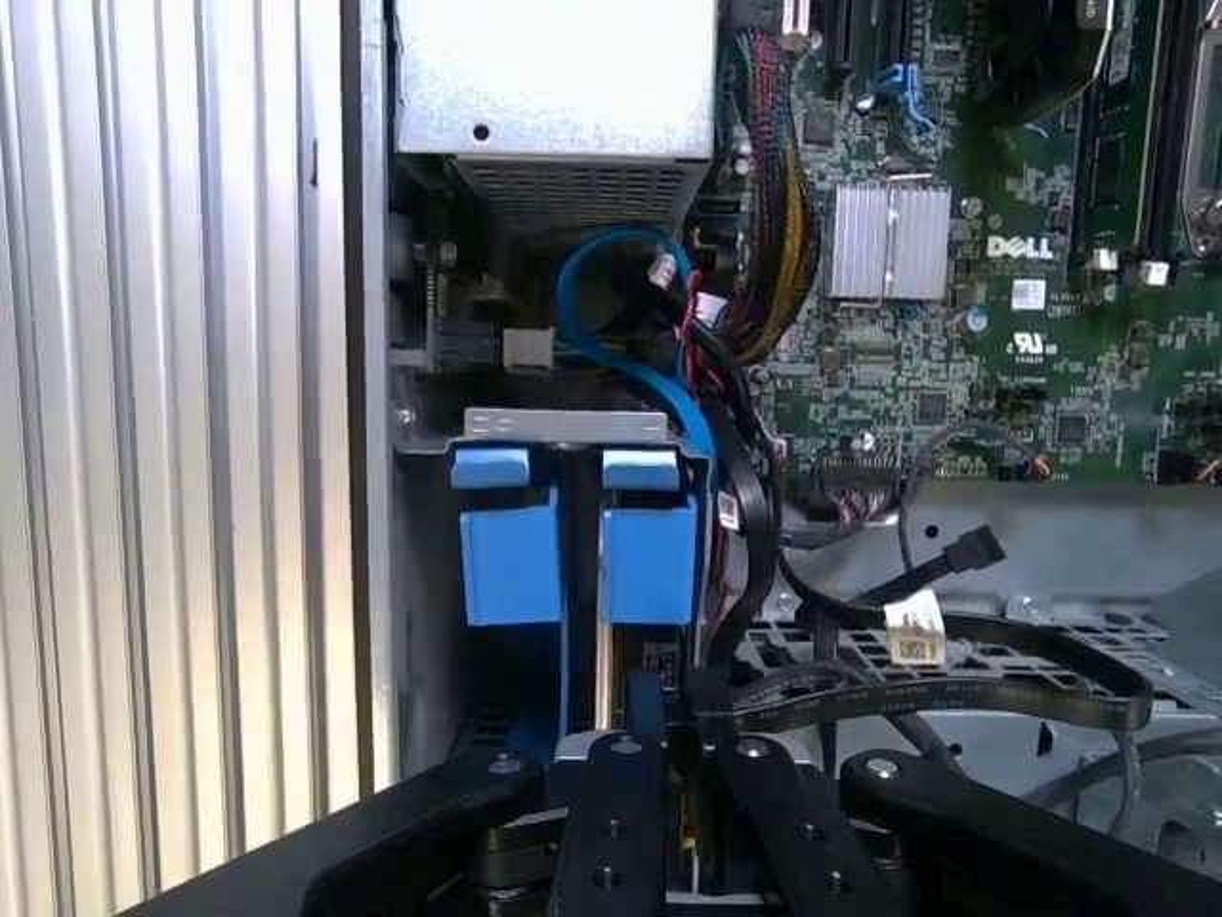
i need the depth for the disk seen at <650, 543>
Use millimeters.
about 167 mm
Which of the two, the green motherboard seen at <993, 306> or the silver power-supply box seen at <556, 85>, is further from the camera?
the green motherboard
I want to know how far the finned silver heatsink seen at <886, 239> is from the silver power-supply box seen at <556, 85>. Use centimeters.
about 18.0 cm
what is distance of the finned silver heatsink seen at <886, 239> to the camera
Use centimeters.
about 28.4 cm
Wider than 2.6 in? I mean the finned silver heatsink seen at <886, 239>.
no
